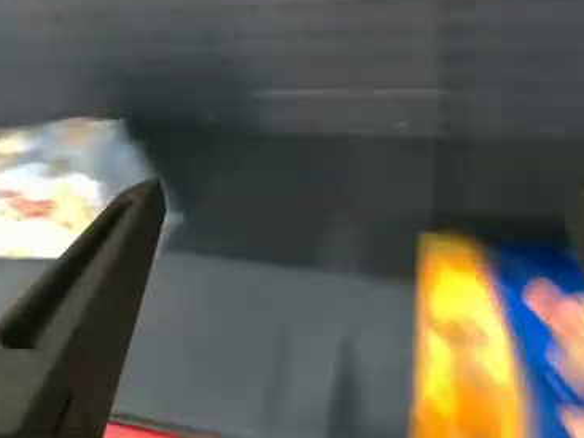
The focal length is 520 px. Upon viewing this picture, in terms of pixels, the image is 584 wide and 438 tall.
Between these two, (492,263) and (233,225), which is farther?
(233,225)

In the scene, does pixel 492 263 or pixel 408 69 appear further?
pixel 408 69

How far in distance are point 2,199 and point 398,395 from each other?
311mm

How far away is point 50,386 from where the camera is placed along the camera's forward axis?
7.5 centimetres

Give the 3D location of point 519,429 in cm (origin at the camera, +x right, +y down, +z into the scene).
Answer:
(11.8, 10.9, 26.5)

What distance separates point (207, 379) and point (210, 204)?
0.529 feet

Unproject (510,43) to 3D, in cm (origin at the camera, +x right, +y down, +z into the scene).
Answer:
(16.4, -13.2, 38.3)

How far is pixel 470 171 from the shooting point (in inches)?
17.11

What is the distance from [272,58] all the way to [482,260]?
0.245 meters

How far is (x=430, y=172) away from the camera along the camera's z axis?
44.3 cm

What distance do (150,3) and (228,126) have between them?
133mm

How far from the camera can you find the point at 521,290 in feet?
1.005

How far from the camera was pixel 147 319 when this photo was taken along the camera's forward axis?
0.407 metres

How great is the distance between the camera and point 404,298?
0.376 m

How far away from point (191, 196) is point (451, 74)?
248 mm

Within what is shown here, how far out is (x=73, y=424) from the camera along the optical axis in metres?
0.082

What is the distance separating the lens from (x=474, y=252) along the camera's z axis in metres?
0.330

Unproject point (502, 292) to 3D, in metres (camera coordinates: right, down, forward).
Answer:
(0.127, 0.044, 0.309)

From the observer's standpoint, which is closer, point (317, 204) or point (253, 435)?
point (253, 435)

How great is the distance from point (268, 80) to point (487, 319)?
281mm

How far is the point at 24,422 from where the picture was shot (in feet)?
0.224
